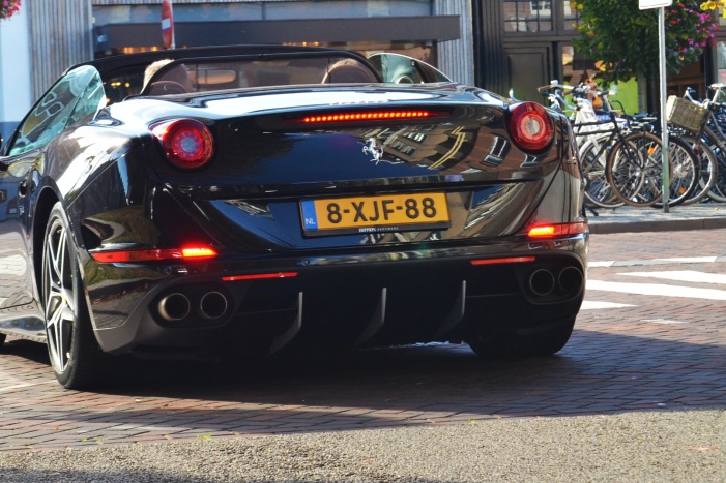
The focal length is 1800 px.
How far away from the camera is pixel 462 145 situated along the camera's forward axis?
6331 mm

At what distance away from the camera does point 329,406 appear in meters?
6.12

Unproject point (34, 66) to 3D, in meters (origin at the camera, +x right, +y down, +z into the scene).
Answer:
(-4.74, -2.53, 25.69)

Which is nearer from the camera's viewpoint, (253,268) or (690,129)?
(253,268)

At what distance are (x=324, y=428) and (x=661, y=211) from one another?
12371mm

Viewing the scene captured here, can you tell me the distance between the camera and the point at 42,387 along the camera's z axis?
273 inches

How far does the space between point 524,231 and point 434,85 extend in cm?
81

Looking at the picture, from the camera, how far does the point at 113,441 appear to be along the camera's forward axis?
554 centimetres

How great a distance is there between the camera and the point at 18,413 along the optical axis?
20.5ft

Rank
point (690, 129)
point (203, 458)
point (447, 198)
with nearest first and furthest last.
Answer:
point (203, 458), point (447, 198), point (690, 129)

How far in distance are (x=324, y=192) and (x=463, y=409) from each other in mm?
868

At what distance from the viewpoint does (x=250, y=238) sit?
6070mm

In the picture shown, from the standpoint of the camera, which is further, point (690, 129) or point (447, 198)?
point (690, 129)

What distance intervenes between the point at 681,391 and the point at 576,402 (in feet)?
1.39

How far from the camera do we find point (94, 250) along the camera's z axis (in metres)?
6.23

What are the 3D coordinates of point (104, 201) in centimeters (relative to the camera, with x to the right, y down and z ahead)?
(-90, -14, 621)

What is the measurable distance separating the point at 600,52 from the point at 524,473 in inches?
820

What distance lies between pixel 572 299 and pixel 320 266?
1117 mm

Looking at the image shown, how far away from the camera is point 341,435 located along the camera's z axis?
5489 mm

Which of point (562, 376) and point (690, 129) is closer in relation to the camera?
point (562, 376)

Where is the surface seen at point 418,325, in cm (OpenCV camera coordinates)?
(20, 30, 641)

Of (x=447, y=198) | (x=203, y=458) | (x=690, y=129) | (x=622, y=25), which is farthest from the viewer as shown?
(x=622, y=25)

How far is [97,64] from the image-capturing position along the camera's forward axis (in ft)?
23.9
